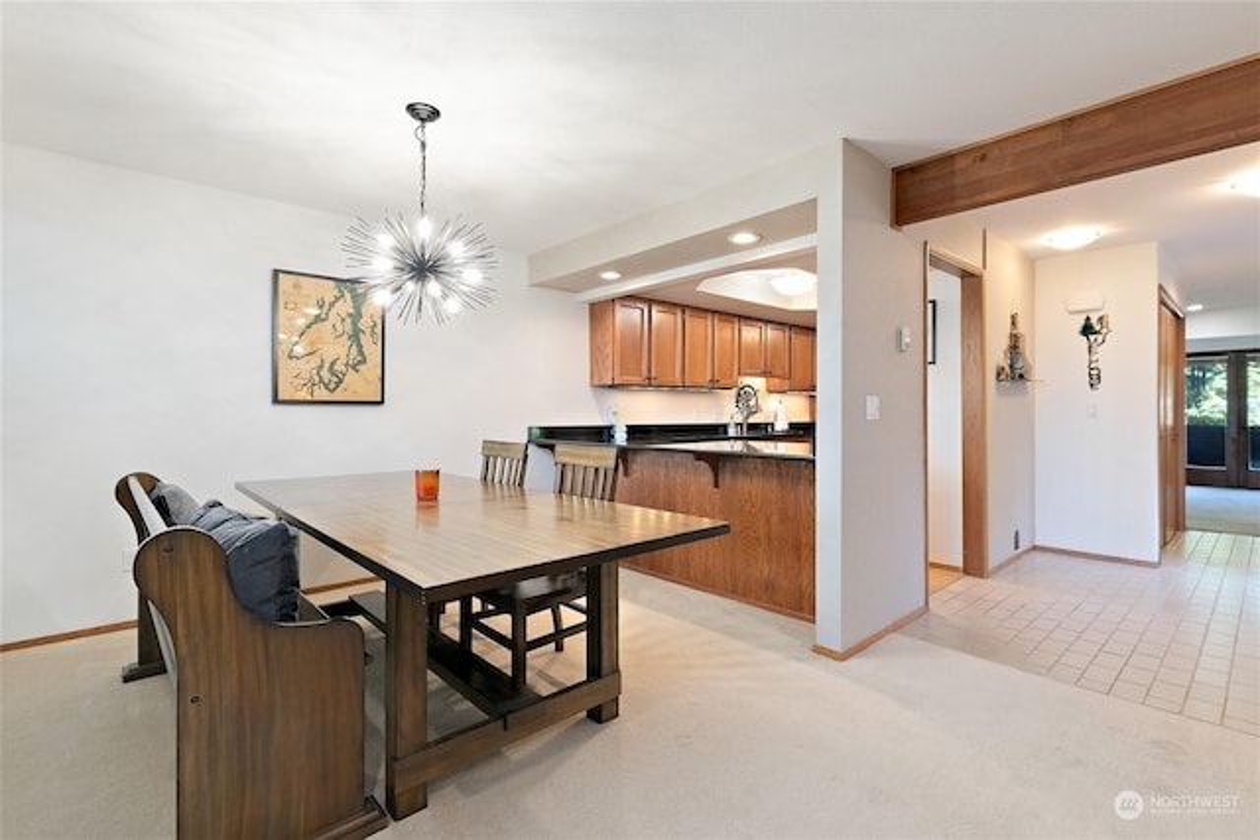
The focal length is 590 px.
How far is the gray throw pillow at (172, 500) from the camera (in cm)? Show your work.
Opposite edges: (152, 489), (192, 520)
Actual size ≈ 15.7 cm
Size in the image = √((192 − 152)² + (520 − 489)²) = 51 px
Distance = focal length × actual size ÷ size in the image = 590 × 15.7 ÷ 51 = 181.6 cm
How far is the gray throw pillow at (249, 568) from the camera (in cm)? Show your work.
Opposite edges: (214, 500), (289, 622)
Actual size ≈ 37.5 cm
Size in the image = √((289 − 214)² + (622 − 500)²) = 143 px
Distance = focal length × actual size ÷ size in the image = 590 × 37.5 ÷ 143 = 154.7 cm
